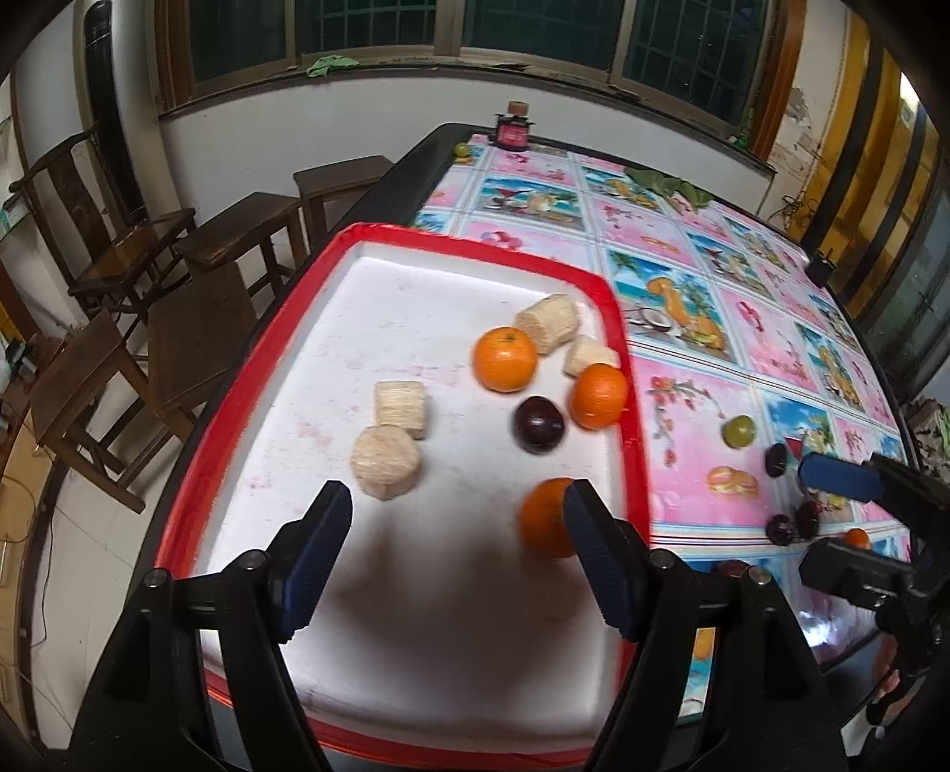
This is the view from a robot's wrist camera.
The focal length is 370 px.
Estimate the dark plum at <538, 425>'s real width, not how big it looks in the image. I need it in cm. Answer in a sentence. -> To fit around the dark plum at <538, 425>, the fingers should spread 2.8 cm.
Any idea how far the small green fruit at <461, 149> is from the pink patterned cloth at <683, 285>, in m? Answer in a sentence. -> A straight line from the small green fruit at <461, 149> to the pink patterned cloth at <683, 285> would be 0.374 m long.
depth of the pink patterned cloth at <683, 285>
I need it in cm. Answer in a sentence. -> The pink patterned cloth at <683, 285> appears at a camera distance of 32.0 cm.
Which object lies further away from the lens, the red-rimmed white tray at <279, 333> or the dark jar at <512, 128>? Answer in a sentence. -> Between the red-rimmed white tray at <279, 333> and the dark jar at <512, 128>, the greater distance from the camera belongs to the dark jar.
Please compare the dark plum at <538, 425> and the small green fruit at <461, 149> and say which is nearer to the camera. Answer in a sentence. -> In the comparison between the dark plum at <538, 425> and the small green fruit at <461, 149>, the closer to the camera is the dark plum.
